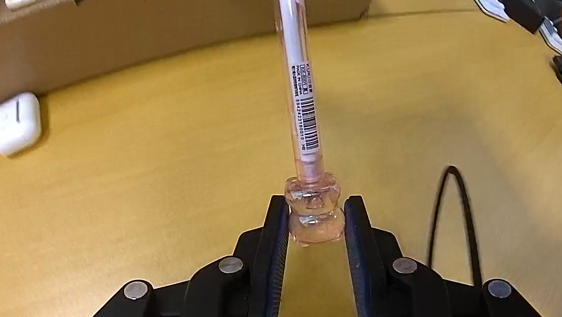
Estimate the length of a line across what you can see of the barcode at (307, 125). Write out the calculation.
Actual size: about 1.9 cm
Edge pixels: (304, 98), (310, 150)
Size in the image = sqrt((310 - 304)^2 + (150 - 98)^2) = 52 px
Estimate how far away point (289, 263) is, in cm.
17.1
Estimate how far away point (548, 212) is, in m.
0.24
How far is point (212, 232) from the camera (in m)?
0.17
